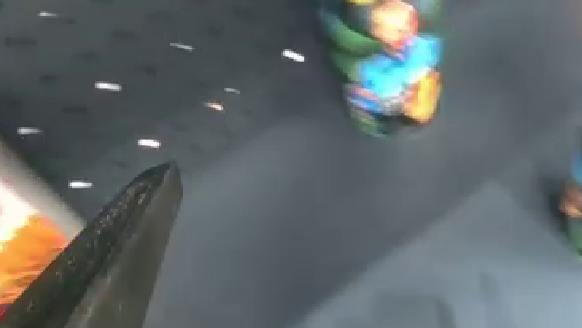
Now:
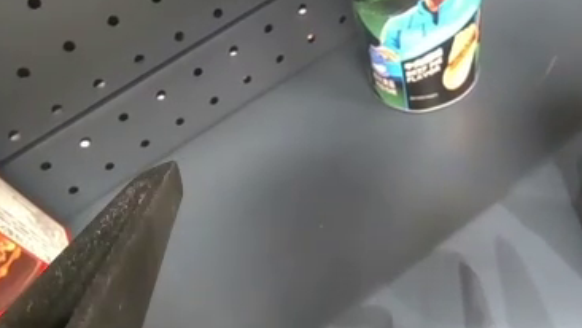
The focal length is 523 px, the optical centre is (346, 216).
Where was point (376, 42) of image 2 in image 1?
[349, 81]
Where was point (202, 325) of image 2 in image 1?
[216, 312]
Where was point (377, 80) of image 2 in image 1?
[358, 114]
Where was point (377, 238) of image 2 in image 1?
[358, 239]
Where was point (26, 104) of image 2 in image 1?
[77, 134]
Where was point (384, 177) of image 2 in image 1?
[363, 192]
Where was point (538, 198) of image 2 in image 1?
[486, 205]
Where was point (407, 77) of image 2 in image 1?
[381, 111]
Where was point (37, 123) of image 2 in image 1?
[84, 150]
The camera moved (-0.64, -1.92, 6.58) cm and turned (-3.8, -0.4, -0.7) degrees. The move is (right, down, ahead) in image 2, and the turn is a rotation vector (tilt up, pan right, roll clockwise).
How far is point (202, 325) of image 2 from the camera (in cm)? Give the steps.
In image 1: (216, 312)
Lens distortion: small
Corrected for the turn = (216, 312) rotated by (3.8, 0.4, 0.7) degrees = (220, 275)
Shift in y = 275 - 325 = -50 px
Pixels from centre = 275 - 216 = 59 px
Depth = (focal length * move down - pixels from centre * move ahead) / shift = (523 * (-1.92) - 59 * 6.58) / (-50) = (-1004.16 - 388.22) / (-50) = -1392.38 / (-50) = 27.8 cm
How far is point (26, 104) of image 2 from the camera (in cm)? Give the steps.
In image 1: (77, 134)
Lens distortion: too large to triangulate
Depth ~ 25.8 cm
